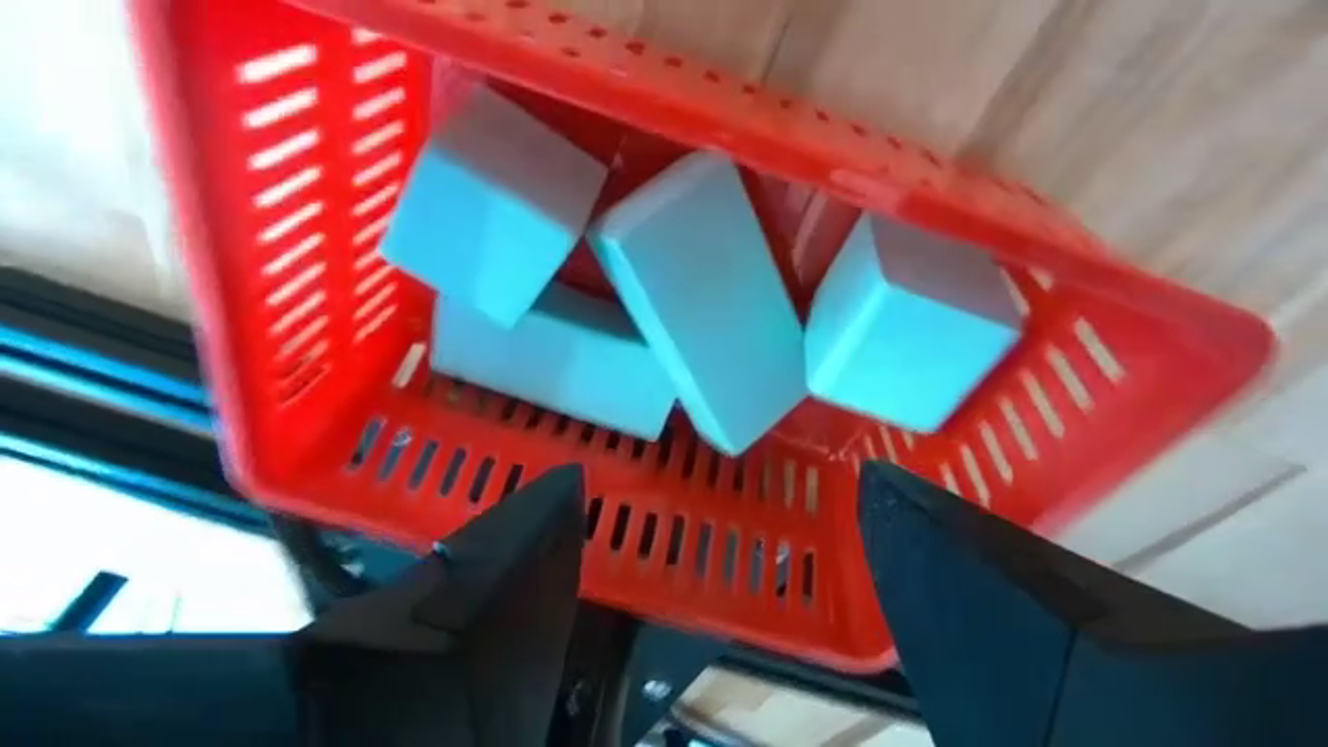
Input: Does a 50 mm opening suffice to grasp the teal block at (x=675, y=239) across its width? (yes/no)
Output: yes
